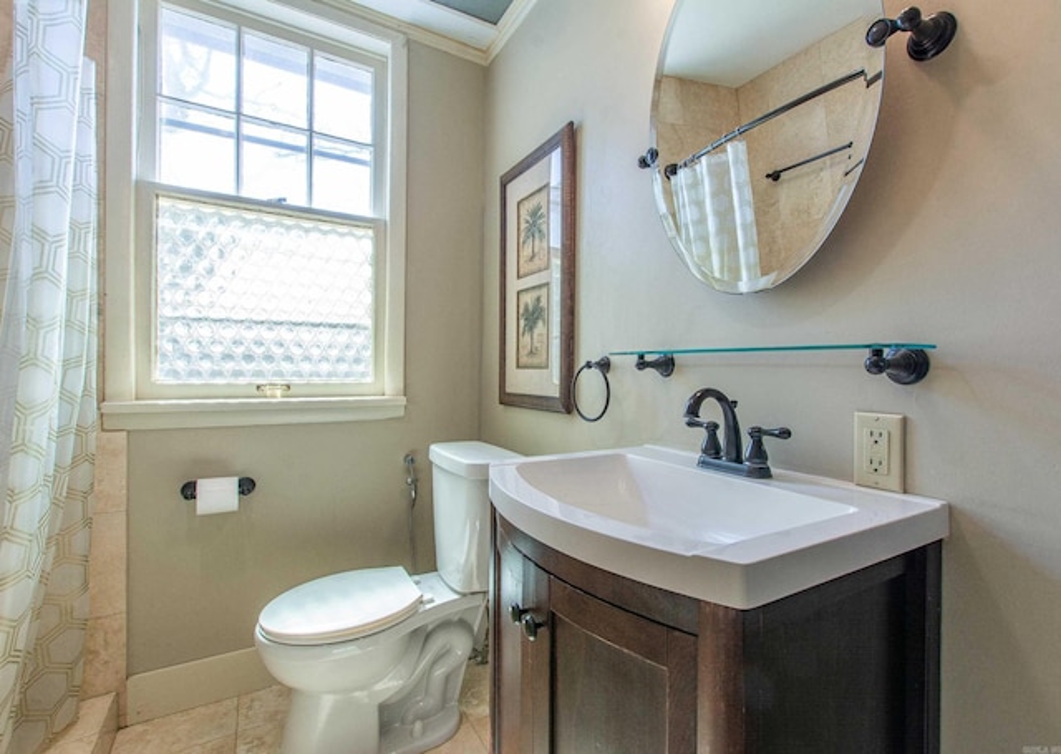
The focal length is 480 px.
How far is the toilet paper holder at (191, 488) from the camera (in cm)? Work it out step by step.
Edge pixels: (179, 491), (256, 485)
Physical size ≈ 25.7 cm
Apparent size = sqrt((256 - 179)^2 + (491 - 485)^2) = 77 px
Distance from the camera = focal length * physical size / apparent size = 480 * 25.7 / 77 = 160.2 cm
